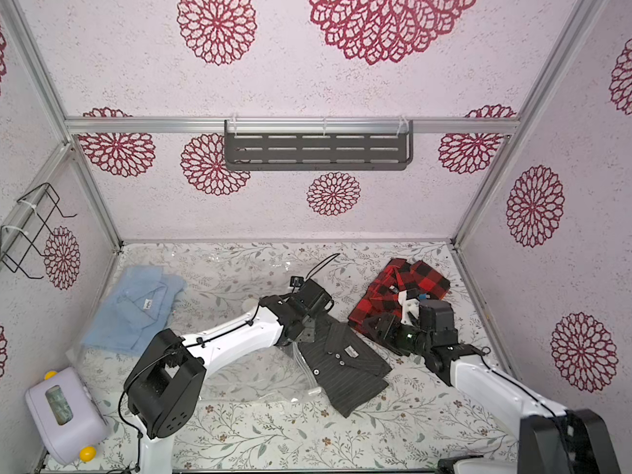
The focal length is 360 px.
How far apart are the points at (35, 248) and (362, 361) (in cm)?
81.8
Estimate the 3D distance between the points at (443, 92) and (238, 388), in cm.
90.2
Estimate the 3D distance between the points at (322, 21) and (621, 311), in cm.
84.8
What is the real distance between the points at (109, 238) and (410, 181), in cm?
99.8
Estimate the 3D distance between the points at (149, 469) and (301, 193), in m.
0.853
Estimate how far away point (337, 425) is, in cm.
85.8
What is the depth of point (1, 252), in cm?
70.6
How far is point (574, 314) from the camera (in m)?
0.815
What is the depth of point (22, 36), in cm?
77.2
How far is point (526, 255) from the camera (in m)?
0.966
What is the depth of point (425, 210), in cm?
119.1
